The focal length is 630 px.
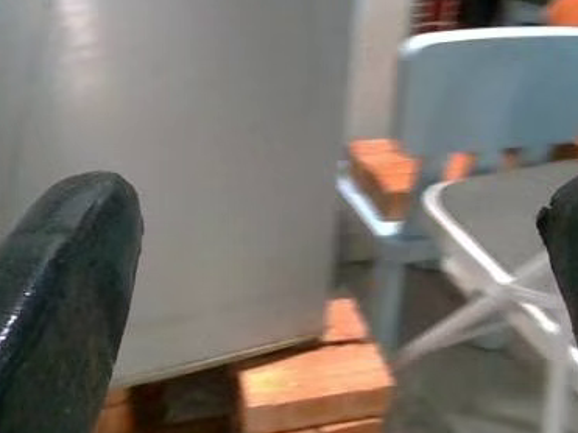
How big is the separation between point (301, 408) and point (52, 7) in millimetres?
590

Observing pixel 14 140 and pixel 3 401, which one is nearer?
pixel 3 401

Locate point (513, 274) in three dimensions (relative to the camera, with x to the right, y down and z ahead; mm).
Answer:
(270, 70, 763)

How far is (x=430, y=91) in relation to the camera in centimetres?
83.8

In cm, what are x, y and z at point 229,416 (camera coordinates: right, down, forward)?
(-9.6, 32.2, 104.4)

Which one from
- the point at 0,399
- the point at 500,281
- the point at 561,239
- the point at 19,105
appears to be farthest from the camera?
the point at 500,281

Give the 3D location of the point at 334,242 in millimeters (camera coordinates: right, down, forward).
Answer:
(59, 33, 839)

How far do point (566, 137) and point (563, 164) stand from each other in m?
0.044

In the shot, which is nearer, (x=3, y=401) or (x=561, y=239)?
(x=3, y=401)

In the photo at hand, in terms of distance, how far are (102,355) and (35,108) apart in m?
0.566

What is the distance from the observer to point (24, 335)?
6.4cm

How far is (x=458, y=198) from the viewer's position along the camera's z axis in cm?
89.7

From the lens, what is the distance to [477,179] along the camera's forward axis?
3.076 feet

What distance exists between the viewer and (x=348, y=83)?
0.723m

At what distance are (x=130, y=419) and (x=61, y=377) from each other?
3.042ft

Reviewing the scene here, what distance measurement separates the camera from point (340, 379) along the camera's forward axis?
88.9cm

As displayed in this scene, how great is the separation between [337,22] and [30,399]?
2.119 feet

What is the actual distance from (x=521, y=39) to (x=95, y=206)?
0.854 metres

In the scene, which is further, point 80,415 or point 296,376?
point 296,376

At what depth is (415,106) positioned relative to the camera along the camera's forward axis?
2.777 ft

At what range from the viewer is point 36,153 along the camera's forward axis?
618 mm

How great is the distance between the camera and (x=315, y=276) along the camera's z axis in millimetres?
859

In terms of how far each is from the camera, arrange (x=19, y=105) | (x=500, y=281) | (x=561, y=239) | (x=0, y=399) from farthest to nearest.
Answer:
(x=500, y=281) → (x=19, y=105) → (x=561, y=239) → (x=0, y=399)
